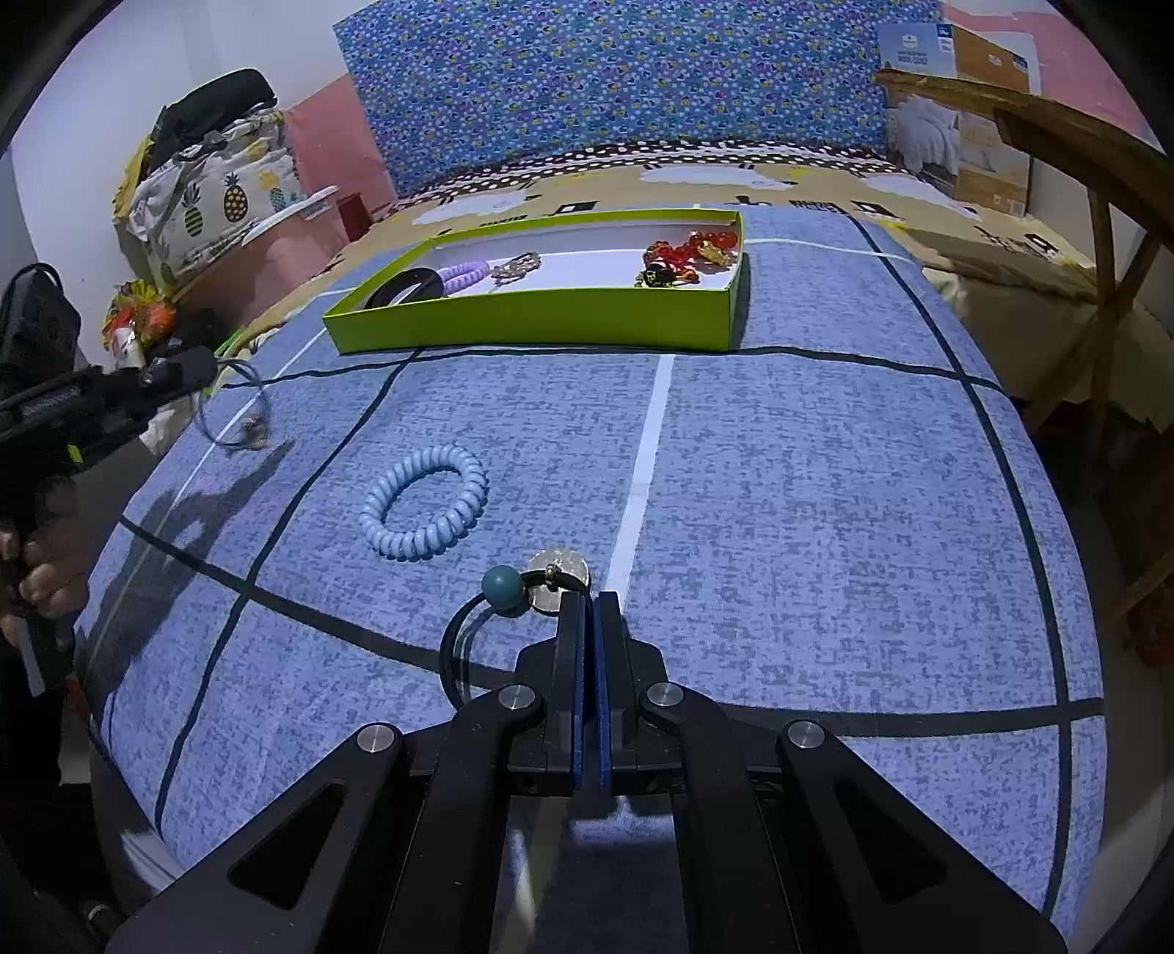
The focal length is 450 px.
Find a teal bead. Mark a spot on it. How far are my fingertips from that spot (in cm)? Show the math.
Where the fingertips would meet: pixel (587, 617), depth: about 12.9 cm
Teal bead: pixel (503, 588), depth: about 12.9 cm
Ahead = object depth - fingertip depth = 12.9 - 12.9 = 0.0 cm
Right of the fingertips: about -2.5 cm
Down from the fingertips: about -0.9 cm
Distance = sqrt(ahead^2 + right^2 + down^2) = sqrt(0.0^2 + (-2.5)^2 + (-0.9)^2) = 2.7 cm
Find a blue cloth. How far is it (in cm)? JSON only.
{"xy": [829, 459], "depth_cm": 14.9}
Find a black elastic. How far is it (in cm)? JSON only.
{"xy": [430, 286], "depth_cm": 29.1}
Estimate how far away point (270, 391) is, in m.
0.288
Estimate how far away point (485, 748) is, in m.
0.064
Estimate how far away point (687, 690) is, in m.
0.079
